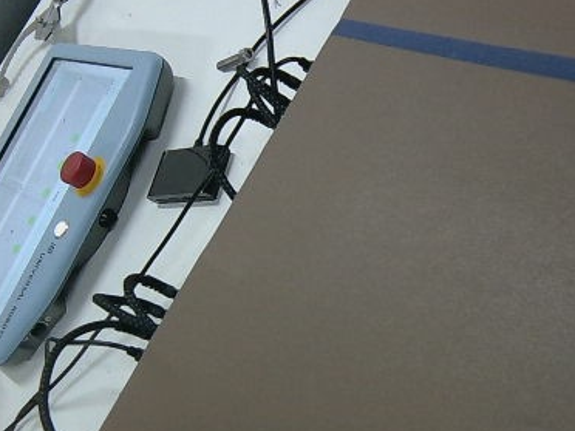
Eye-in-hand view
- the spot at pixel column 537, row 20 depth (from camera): 301 millimetres
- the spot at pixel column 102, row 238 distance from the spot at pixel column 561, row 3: 439 millimetres
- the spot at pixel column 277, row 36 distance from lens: 603 millimetres
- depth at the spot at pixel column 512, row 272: 254 millimetres
